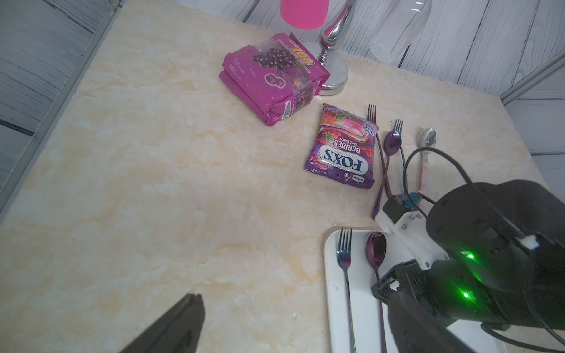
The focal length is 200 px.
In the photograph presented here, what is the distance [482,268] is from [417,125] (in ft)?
1.46

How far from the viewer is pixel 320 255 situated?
30.4 cm

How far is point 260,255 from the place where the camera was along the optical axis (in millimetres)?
283

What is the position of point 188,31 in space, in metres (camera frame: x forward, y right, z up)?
(0.411, -0.205, 0.296)

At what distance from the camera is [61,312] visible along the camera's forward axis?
8.30 inches

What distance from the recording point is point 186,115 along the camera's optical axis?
33.6 centimetres

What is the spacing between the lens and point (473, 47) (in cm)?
55.0

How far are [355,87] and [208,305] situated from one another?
508 mm

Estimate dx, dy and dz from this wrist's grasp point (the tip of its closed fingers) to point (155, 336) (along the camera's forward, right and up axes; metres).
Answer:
(-0.030, -0.044, 0.003)

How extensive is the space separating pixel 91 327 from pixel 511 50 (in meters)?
1.04

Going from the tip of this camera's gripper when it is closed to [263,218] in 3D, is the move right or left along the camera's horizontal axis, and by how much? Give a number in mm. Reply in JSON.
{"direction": "left", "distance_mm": 36}

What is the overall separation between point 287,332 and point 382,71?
60.9 cm

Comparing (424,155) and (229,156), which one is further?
(424,155)

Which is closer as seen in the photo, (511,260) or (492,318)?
(511,260)

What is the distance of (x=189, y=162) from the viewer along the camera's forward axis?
0.31 m

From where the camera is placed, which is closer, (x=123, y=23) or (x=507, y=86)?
(x=123, y=23)

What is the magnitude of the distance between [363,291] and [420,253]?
108mm

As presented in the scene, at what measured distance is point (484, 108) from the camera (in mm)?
615

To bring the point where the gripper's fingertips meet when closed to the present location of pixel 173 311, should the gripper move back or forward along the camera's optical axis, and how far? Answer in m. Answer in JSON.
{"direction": "back", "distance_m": 0.018}

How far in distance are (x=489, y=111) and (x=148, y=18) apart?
0.94 m

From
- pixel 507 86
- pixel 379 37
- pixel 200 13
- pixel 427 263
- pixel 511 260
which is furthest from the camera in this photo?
pixel 507 86

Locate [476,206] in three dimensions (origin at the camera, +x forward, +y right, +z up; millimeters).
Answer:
(141, 136, -16)

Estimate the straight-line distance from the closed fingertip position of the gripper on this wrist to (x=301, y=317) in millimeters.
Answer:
209

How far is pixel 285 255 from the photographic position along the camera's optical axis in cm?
29.1

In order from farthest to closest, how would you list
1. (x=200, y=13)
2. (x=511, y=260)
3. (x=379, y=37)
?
1. (x=200, y=13)
2. (x=379, y=37)
3. (x=511, y=260)

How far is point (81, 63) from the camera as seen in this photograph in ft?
1.22

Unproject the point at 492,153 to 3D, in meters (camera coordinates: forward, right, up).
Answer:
(0.531, 0.553, 0.074)
